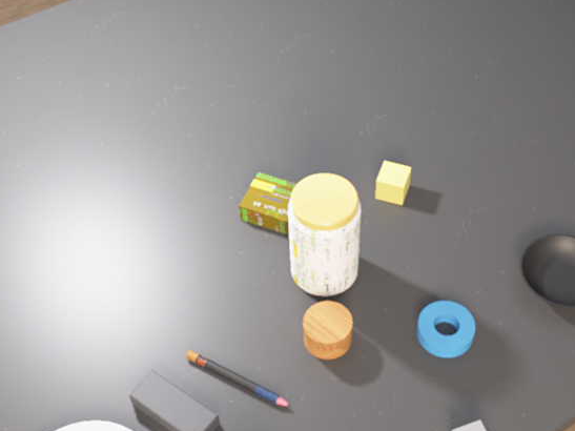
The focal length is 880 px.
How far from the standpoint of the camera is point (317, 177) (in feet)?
3.464

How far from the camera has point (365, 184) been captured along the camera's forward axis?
1.242m

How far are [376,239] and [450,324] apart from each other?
0.160 m

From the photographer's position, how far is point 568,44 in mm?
1417

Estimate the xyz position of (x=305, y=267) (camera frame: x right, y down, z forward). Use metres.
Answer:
(0.022, 0.064, 1.084)

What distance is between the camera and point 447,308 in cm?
108.5

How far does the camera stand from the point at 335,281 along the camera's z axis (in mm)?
1097

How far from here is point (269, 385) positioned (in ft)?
3.443

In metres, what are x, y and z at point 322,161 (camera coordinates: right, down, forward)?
(0.051, -0.079, 1.272)

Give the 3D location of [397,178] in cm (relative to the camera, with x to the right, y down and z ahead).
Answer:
(15.2, -5.1, 119.6)

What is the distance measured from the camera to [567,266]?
1.137m

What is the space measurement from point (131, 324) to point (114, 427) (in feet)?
0.489

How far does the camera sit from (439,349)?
105.2 cm

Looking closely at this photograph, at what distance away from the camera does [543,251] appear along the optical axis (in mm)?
1145
